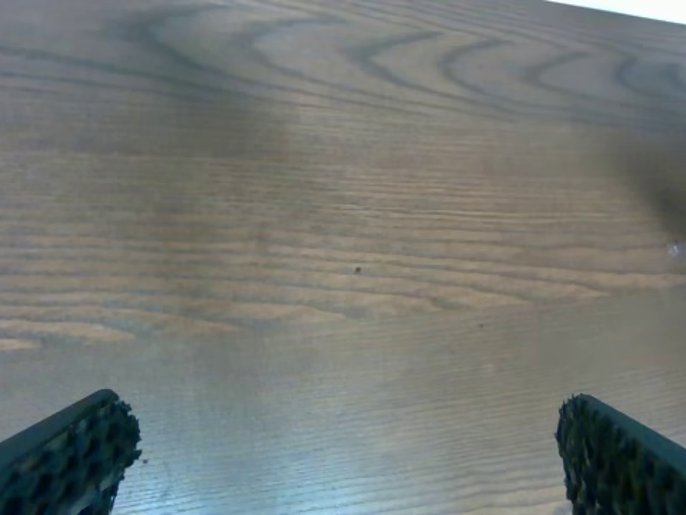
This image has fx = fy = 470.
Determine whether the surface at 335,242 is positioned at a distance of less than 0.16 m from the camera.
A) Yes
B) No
B

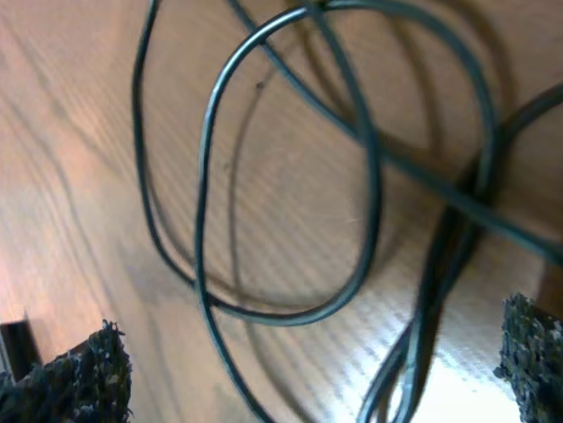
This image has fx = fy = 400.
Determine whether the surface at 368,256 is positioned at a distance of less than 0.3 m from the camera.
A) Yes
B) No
A

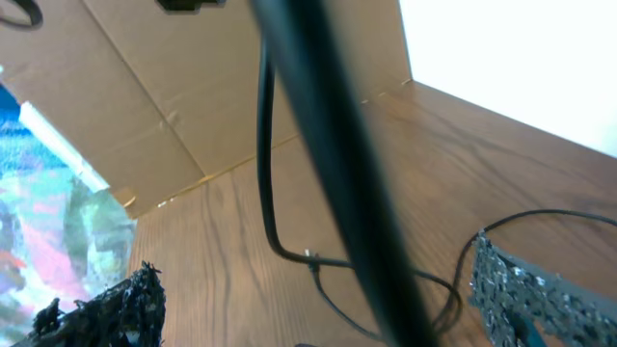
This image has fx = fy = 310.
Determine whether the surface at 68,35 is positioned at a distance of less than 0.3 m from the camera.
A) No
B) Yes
A

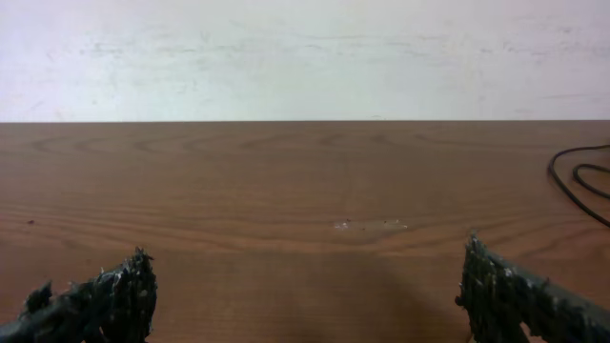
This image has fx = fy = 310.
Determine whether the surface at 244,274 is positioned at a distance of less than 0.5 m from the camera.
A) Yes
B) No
A

